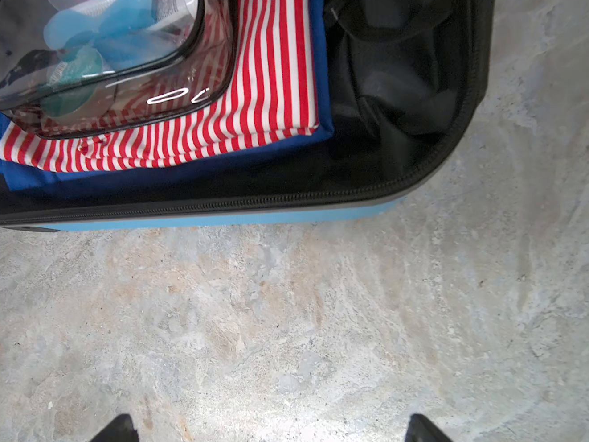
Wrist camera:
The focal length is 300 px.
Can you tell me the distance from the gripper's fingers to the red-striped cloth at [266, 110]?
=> Approx. 16.4 centimeters
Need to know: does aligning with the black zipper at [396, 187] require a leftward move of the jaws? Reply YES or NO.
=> NO
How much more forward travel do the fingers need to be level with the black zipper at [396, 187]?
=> Approx. 6.9 centimeters
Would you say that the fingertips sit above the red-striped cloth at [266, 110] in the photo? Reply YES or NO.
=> NO
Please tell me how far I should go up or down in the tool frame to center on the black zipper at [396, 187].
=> Up by 5.4 centimeters
